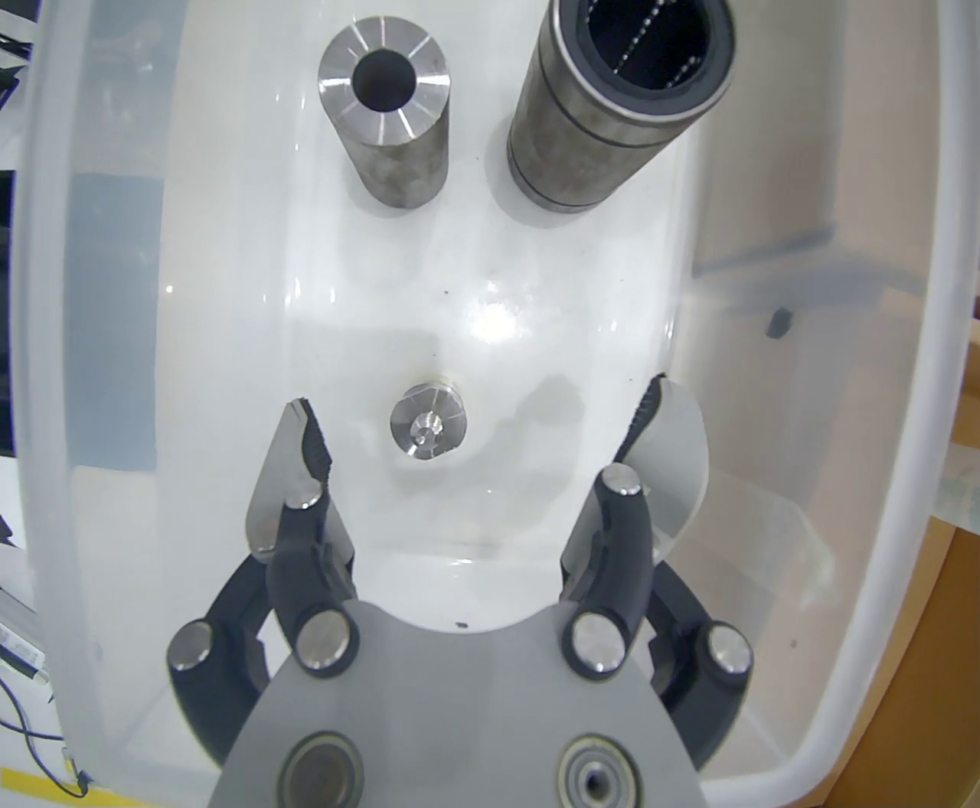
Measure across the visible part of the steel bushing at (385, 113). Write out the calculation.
Physical size ≈ 3.6 cm
Edges: (339, 138), (450, 80)
Size in the image = sqrt((450 - 339)^2 + (138 - 80)^2) = 125 px
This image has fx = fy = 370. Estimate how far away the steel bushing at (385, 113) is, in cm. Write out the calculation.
Depth = focal length * physical size / size in the image = 370 * 3.6 / 125 = 10.7 cm
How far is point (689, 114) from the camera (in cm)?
8.8
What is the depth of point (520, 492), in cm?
17.5
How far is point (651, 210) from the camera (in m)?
0.159
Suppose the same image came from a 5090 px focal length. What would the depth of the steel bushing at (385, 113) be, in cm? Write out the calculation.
Depth = focal length * physical size / size in the image = 5090 * 3.6 / 125 = 146.6 cm
